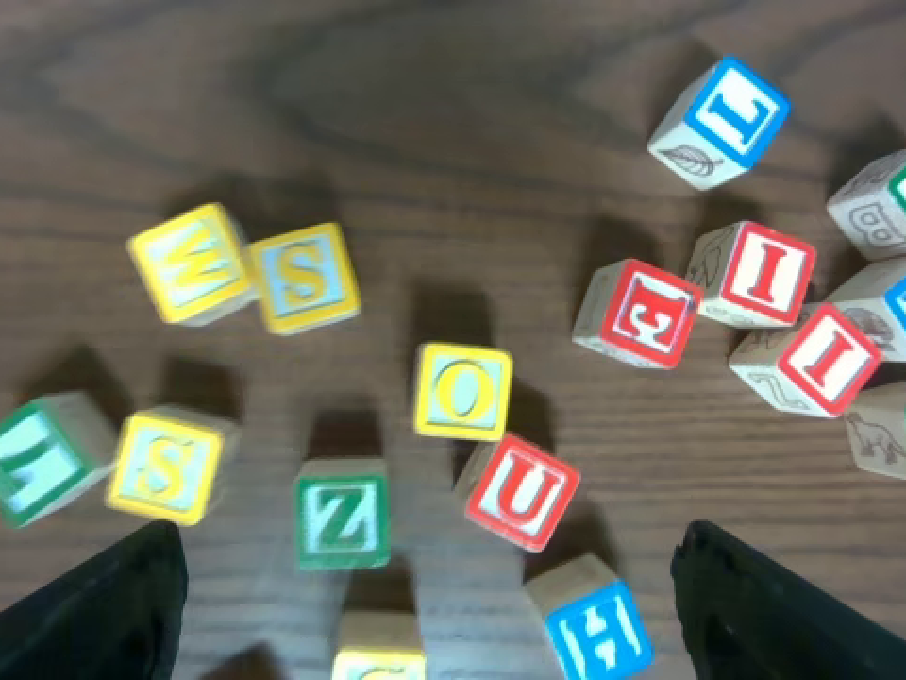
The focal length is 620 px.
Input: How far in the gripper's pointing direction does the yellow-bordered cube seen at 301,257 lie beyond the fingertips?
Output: 11.9 centimetres forward.
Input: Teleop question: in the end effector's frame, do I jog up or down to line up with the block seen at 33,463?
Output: Move the gripper down.
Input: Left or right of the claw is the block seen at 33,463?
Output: My answer: left.
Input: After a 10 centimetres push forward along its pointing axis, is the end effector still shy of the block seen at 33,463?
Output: no
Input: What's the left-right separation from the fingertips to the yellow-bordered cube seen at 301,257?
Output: 4.0 centimetres left or so.
